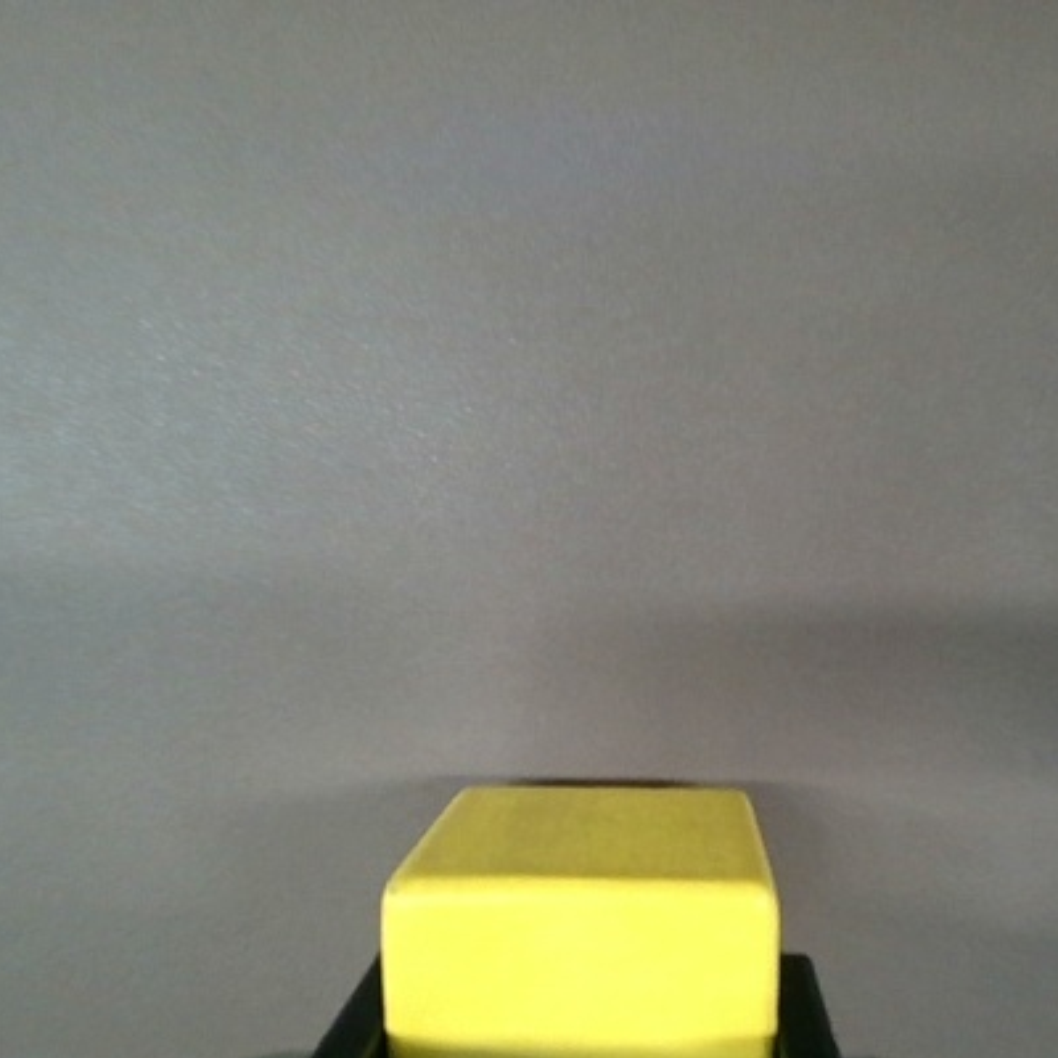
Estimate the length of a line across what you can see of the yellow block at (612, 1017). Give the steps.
Physical size ~ 5.0 cm
Endpoints: (387, 1017), (773, 1017)
Apparent size = 773 - 387 = 386 px
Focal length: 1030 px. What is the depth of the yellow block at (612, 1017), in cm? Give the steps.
Distance = focal length * physical size / apparent size = 1030 * 5.0 / 386 = 13.3 cm
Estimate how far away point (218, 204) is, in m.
0.18
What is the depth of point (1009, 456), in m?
0.18
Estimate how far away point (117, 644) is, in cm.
18.6
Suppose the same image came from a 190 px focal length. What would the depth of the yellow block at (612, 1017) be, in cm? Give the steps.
Distance = focal length * physical size / apparent size = 190 * 5.0 / 386 = 2.5 cm
